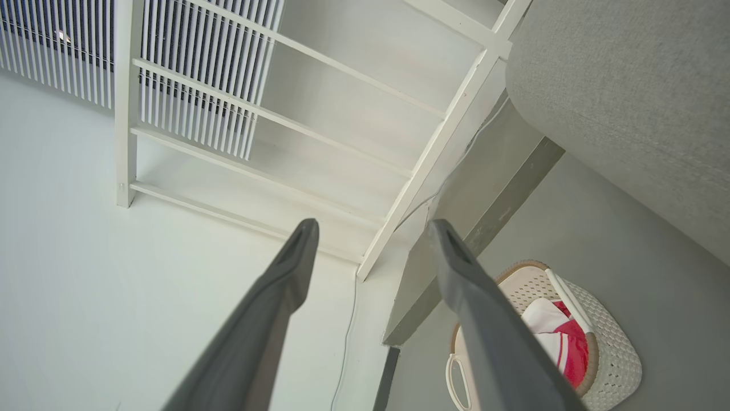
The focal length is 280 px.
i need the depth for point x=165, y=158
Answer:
0.94m.
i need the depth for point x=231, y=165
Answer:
0.85m.
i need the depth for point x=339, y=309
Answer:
1.00m.
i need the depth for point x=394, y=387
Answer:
0.97m.
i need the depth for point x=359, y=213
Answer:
0.91m.
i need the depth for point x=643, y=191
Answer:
0.22m.
